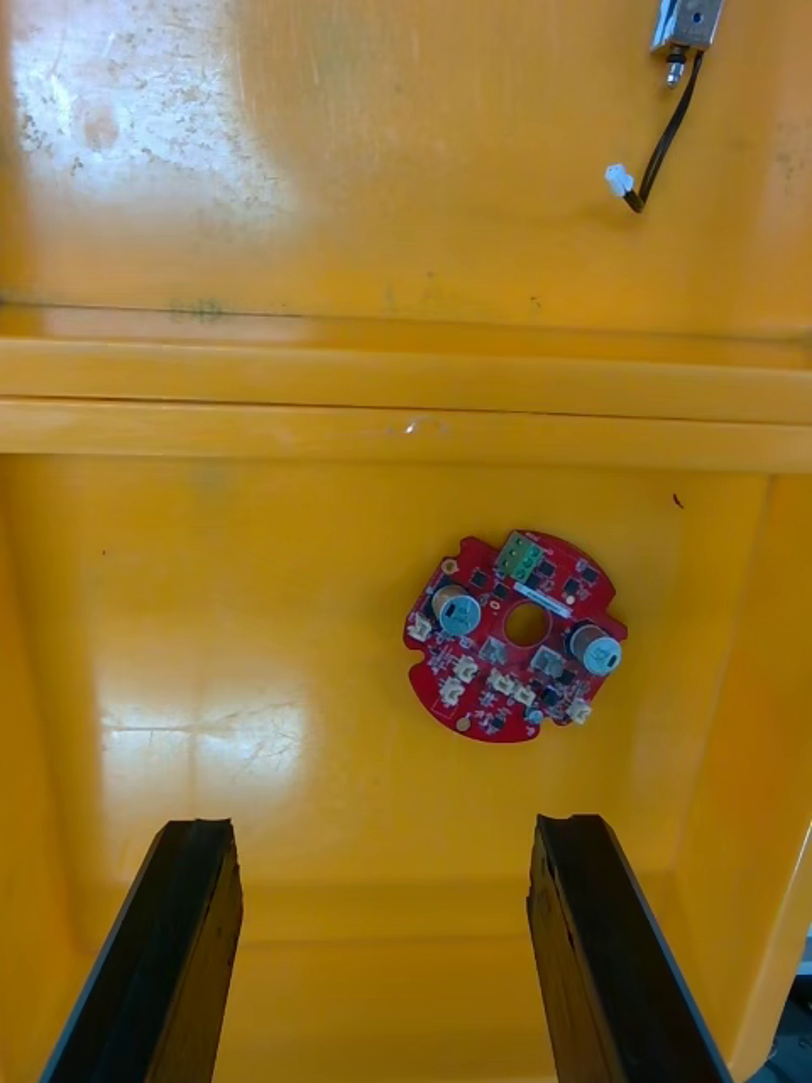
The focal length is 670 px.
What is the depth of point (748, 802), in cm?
28.4
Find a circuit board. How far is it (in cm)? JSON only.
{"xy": [469, 670], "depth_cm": 27.1}
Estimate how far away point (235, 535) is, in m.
0.260
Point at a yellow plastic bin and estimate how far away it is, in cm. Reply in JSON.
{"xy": [198, 554], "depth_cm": 26.1}
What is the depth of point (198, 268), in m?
0.226
